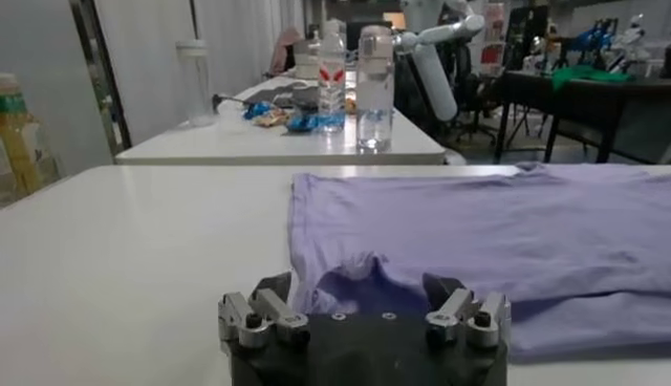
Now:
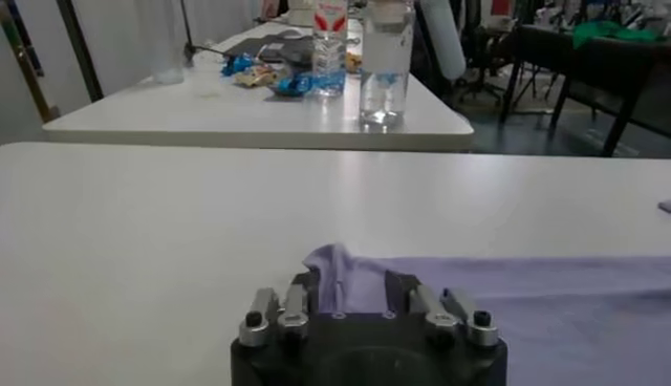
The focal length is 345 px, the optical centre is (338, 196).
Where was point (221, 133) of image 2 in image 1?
[250, 158]
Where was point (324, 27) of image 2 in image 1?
[327, 78]
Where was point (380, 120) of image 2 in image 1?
[372, 145]
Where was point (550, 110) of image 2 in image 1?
[543, 146]
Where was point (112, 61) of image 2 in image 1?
[140, 114]
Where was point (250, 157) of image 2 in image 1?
[273, 172]
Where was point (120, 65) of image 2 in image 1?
[146, 117]
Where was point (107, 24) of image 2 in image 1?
[137, 83]
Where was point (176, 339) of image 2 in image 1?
[239, 262]
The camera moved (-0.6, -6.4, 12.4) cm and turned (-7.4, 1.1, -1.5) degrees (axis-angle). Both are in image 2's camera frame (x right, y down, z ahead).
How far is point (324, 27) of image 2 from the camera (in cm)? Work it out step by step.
In image 1: (327, 78)
Lens distortion: small
Without the rotation = (327, 78) rotated by (7.4, -1.1, 1.5) degrees = (323, 25)
Shift in y = 25 - 27 = -2 px, too small to triangulate
Depth by eye ≈ 56.7 cm
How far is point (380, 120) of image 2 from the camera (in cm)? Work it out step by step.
In image 1: (372, 145)
Lens distortion: small
Without the rotation = (372, 145) rotated by (7.4, -1.1, 1.5) degrees = (368, 99)
Shift in y = 99 - 120 = -21 px
Pixels from centre = 99 - 196 = -97 px
Depth = (focal length · move down - pixels from centre · move ahead) / shift = (345 · (-6.4) - (-97) · 12.4) / (-21) = (-2208 - (-1202.8)) / (-21) = -1005.2 / (-21) = 47.9 cm
